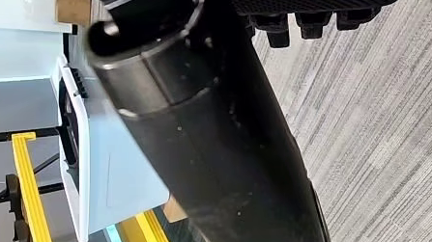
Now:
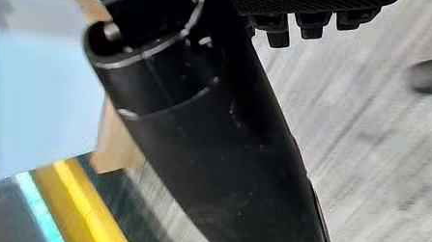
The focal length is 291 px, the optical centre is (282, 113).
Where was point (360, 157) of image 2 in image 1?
[417, 229]
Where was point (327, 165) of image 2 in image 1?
[381, 233]
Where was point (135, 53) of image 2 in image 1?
on the gripper
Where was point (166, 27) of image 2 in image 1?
on the gripper
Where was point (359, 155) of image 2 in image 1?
[414, 227]
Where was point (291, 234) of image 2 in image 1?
on the gripper
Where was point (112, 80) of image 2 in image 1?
on the gripper
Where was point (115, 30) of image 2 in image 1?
on the gripper
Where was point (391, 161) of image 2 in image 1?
out of view
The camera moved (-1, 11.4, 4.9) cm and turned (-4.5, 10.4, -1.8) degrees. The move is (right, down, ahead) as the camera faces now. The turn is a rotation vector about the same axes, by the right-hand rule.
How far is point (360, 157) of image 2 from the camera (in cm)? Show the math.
In image 1: (417, 229)
Lens distortion: small
With the camera's turn undone = (417, 229) rotated by (4.5, -10.4, 1.8) degrees = (352, 200)
Disparity in y = 200 - 157 = 43 px
Pixels from centre = 200 - 113 = 87 px
Depth = (focal length · move down - pixels from centre · move ahead) / disparity = (291 · 11.4 - 87 · 4.9) / 43 = (3317.4 - 426.3) / 43 = 2891.1 / 43 = 67.2 cm
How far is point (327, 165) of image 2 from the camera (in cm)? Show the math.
In image 1: (381, 233)
Lens distortion: small
With the camera's turn undone = (381, 233) rotated by (4.5, -10.4, 1.8) degrees = (320, 205)
Disparity in y = 205 - 165 = 40 px
Pixels from centre = 205 - 113 = 92 px
Depth = (focal length · move down - pixels from centre · move ahead) / disparity = (291 · 11.4 - 92 · 4.9) / 40 = (3317.4 - 450.8) / 40 = 2866.6 / 40 = 71.7 cm
